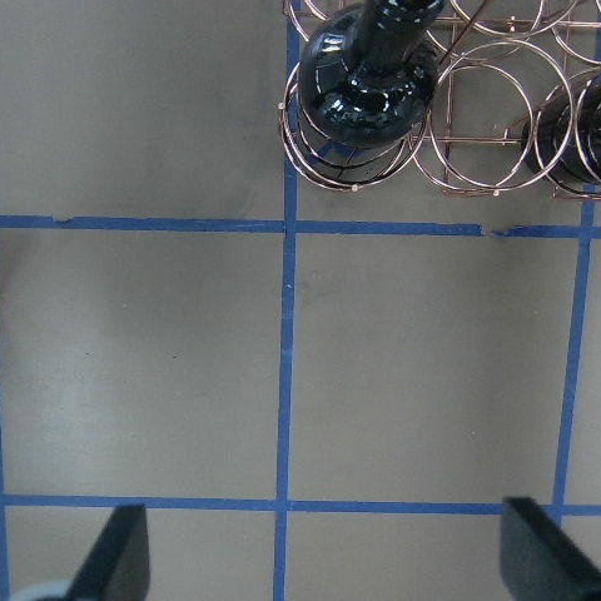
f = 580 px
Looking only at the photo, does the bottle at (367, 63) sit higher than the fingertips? Yes.
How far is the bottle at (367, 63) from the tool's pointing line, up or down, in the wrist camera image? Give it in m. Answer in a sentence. Moving 0.15m up aligns it.
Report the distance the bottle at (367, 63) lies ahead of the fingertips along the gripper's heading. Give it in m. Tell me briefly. 0.11m in the pointing direction.
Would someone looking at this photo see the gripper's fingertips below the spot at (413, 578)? No.
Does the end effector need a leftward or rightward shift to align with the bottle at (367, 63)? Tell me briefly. right
